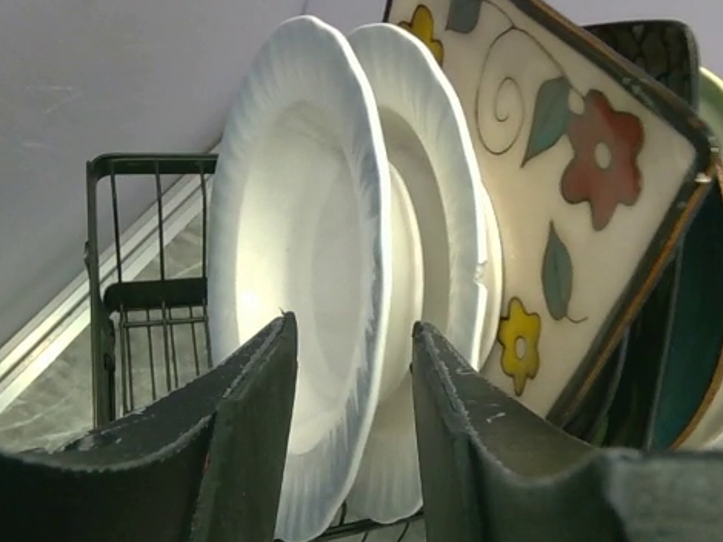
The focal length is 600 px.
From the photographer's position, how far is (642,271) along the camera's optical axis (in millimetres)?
156

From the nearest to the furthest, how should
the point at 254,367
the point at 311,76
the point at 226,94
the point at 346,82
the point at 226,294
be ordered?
1. the point at 254,367
2. the point at 346,82
3. the point at 311,76
4. the point at 226,294
5. the point at 226,94

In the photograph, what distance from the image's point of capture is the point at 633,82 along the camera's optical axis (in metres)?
0.153

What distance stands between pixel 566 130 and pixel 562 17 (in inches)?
1.33

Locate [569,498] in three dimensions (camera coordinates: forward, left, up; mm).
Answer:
(38, -13, -14)

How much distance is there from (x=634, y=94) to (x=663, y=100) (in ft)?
0.035

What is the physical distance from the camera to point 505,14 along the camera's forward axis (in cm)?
20.8

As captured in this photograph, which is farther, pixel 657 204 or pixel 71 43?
pixel 71 43

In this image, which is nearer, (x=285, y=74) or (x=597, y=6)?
(x=285, y=74)

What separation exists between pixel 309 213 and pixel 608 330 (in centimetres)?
14.8

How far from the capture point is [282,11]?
0.617 meters

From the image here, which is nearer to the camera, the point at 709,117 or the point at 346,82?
the point at 346,82

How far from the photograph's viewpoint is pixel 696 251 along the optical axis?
0.675 ft

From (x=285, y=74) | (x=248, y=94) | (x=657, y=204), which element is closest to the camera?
(x=657, y=204)

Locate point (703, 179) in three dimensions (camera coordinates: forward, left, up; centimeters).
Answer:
(13.5, -7.9, 2.1)

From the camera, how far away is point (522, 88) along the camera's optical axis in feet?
0.684

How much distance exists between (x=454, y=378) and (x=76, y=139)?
0.411 meters

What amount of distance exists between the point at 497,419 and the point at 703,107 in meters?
0.215

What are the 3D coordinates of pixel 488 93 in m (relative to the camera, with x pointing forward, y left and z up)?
(0.231, -0.049, 0.069)

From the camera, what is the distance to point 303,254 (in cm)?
28.4

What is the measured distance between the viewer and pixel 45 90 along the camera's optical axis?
37.2cm

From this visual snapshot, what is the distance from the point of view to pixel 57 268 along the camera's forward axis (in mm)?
526

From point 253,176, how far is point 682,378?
0.679ft
